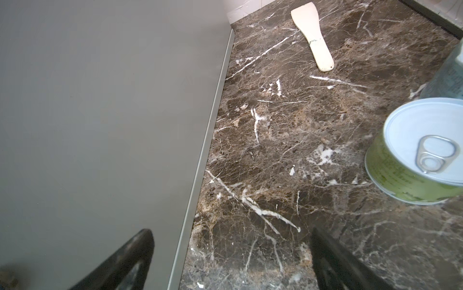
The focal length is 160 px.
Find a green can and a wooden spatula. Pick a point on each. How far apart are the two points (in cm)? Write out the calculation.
Green can: pixel (413, 158), depth ≈ 13.4 cm
Wooden spatula: pixel (304, 15), depth ≈ 36.1 cm
Gap in the image plane ≈ 27.8 cm
Depth gap = 36.1 − 13.4 = 22.7 cm
Total distance = √(gap in the image plane² + depth gap²) = √(27.8² + 22.7²) = 35.9 cm
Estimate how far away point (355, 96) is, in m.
0.24
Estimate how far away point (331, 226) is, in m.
0.18
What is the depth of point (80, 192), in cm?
12.6
